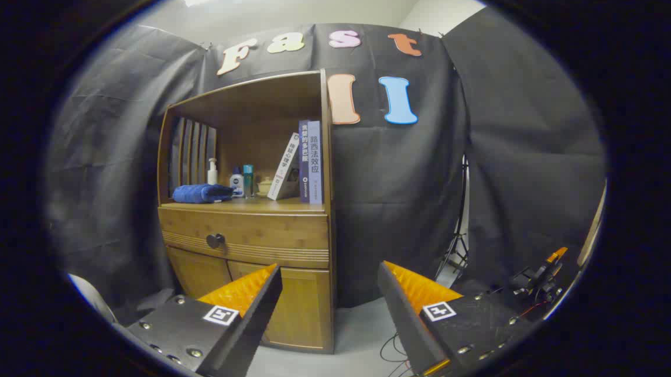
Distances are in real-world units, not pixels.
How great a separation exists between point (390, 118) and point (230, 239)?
0.818 metres

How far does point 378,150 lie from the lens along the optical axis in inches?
31.95

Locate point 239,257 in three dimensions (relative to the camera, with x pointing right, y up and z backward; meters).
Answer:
(-0.240, -0.199, -0.409)

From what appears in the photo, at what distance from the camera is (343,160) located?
31.85 inches

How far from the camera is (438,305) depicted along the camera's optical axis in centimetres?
6.6

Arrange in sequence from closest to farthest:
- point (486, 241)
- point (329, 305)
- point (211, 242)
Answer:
point (211, 242) < point (329, 305) < point (486, 241)

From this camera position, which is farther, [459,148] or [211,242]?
[459,148]

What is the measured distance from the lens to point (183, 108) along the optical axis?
43.5cm

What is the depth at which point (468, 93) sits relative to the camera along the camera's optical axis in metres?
0.751

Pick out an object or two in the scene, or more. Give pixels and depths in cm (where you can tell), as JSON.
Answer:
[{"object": "folded blue towel", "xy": [202, 193], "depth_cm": 47.7}, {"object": "cabinet", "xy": [247, 268], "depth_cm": 40.9}, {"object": "drawer", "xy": [244, 239], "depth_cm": 40.7}, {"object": "table", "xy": [262, 205]}]

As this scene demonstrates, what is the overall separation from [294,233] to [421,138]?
2.383 ft

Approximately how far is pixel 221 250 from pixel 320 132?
453 millimetres

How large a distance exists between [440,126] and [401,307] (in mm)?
937

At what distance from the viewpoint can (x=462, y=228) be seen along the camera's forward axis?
894 millimetres

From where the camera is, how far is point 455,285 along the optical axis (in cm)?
83.2

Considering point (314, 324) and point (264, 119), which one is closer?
point (314, 324)

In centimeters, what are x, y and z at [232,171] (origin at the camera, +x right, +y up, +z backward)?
(-45.7, 8.9, -76.7)

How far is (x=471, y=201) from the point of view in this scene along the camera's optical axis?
0.824 metres
